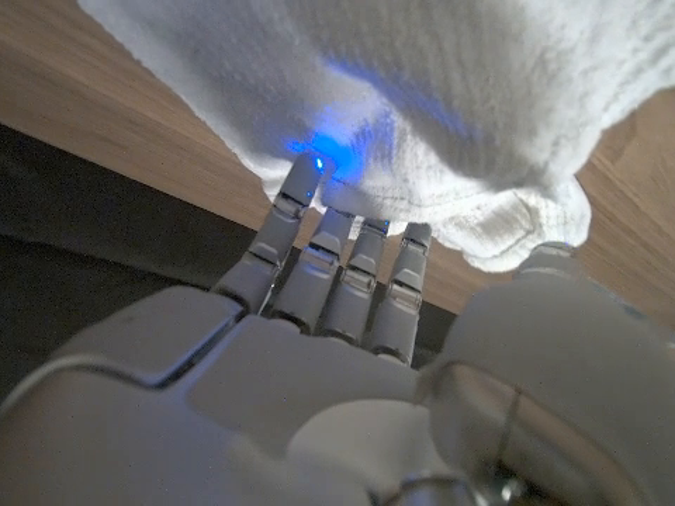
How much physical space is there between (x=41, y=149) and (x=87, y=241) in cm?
9.0

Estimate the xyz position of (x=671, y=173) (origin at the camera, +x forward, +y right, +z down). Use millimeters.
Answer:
(122, 140, -31)

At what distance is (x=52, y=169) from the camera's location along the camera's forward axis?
0.33 meters

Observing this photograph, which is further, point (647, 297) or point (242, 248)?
point (242, 248)

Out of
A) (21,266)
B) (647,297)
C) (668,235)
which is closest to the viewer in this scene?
(668,235)

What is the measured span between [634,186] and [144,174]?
39.2 cm

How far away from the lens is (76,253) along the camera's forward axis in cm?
33.3

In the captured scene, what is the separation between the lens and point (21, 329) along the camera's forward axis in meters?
0.31

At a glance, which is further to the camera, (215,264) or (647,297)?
(215,264)

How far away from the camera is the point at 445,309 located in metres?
0.49

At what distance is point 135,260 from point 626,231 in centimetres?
41.9

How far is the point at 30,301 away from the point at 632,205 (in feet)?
1.55

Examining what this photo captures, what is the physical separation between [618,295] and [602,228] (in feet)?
0.40

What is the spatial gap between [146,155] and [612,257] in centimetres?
36.9

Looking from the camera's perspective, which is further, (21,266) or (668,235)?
(21,266)

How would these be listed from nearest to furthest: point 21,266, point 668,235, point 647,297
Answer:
point 668,235 < point 647,297 < point 21,266

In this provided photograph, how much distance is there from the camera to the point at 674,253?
6.54 inches

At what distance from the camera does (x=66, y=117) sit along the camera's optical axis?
0.881ft

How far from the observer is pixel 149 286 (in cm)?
34.9

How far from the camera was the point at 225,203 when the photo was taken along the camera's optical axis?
33.7 centimetres

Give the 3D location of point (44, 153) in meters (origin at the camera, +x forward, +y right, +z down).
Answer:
(0.332, -0.285, -0.089)

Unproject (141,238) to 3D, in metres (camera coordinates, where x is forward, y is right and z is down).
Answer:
(0.353, -0.209, -0.014)

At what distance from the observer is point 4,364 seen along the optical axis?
304 millimetres
